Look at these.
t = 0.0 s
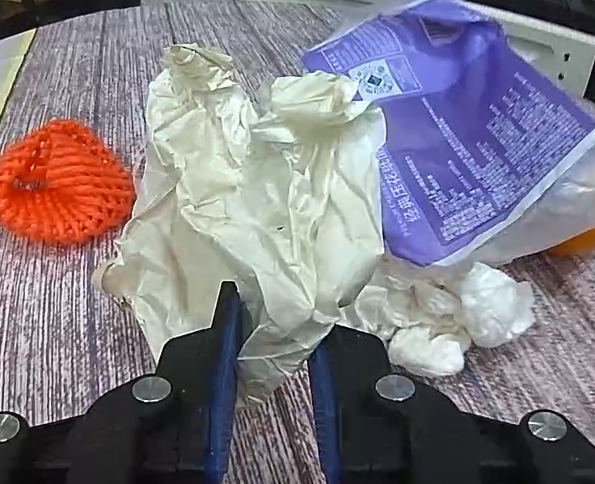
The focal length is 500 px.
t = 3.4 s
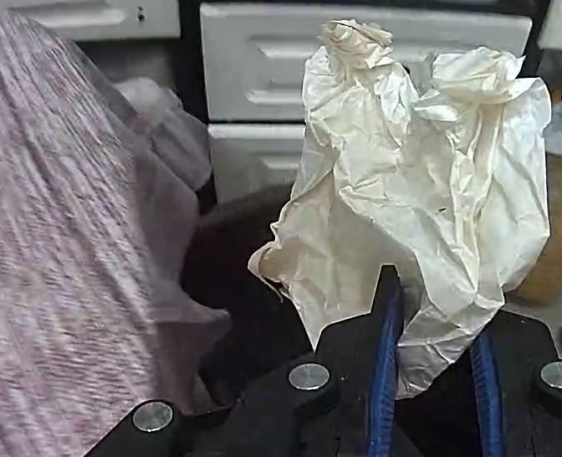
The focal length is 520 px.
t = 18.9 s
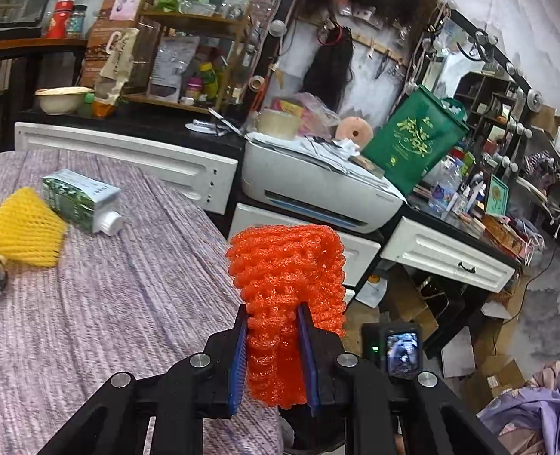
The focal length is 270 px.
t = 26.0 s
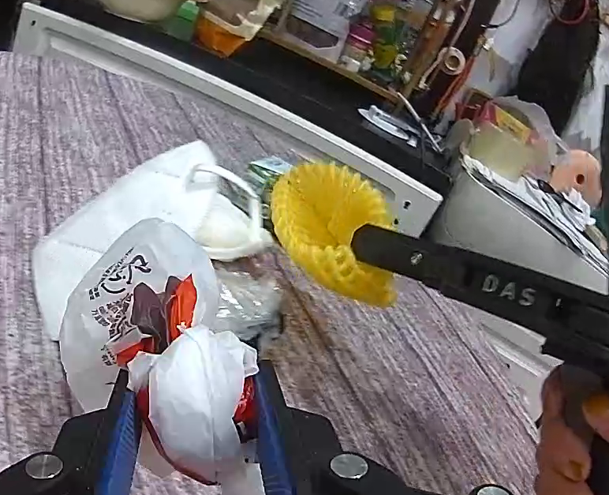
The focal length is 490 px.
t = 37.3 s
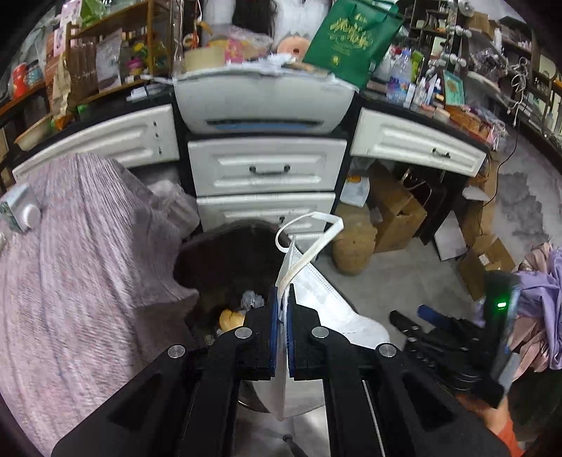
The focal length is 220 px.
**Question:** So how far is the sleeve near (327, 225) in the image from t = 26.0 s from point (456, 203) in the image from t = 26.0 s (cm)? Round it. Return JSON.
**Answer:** {"estimate_cm": 50}

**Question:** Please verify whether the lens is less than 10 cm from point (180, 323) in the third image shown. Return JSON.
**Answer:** {"estimate": false}

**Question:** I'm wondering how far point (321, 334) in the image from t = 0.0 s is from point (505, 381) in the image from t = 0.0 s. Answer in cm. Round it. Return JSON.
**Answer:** {"estimate_cm": 15}

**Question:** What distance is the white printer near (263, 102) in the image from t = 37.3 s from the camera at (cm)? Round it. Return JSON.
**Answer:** {"estimate_cm": 40}

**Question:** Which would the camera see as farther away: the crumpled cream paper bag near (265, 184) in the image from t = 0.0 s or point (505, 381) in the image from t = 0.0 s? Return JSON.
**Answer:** {"estimate": "point (505, 381) in the image from t = 0.0 s"}

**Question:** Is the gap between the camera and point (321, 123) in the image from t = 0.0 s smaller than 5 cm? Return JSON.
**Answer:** {"estimate": false}

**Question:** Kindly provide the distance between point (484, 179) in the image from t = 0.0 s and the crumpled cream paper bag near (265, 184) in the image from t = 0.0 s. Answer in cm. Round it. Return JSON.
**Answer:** {"estimate_cm": 12}

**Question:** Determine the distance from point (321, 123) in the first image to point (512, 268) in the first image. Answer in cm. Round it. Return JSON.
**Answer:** {"estimate_cm": 19}

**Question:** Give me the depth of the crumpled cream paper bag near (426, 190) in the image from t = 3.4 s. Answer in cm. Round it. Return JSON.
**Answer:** {"estimate_cm": 10}

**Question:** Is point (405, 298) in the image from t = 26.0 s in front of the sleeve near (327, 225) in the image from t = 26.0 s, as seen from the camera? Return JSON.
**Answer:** {"estimate": false}

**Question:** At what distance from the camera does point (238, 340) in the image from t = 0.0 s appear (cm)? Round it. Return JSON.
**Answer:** {"estimate_cm": 10}

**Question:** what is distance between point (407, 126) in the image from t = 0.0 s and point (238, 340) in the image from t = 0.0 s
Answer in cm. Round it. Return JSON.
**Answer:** {"estimate_cm": 15}

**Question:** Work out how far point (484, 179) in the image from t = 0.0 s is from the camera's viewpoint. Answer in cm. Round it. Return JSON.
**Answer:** {"estimate_cm": 19}

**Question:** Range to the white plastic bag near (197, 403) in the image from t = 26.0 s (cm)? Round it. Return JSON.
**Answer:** {"estimate_cm": 10}

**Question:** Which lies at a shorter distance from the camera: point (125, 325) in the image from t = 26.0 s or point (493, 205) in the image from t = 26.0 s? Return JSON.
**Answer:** {"estimate": "point (125, 325) in the image from t = 26.0 s"}

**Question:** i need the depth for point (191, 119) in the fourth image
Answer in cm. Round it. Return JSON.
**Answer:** {"estimate_cm": 52}

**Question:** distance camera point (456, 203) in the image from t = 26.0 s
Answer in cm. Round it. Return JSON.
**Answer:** {"estimate_cm": 72}

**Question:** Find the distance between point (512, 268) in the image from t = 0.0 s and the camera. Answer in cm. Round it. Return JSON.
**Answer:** {"estimate_cm": 26}

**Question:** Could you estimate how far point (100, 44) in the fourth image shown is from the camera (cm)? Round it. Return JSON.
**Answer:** {"estimate_cm": 69}

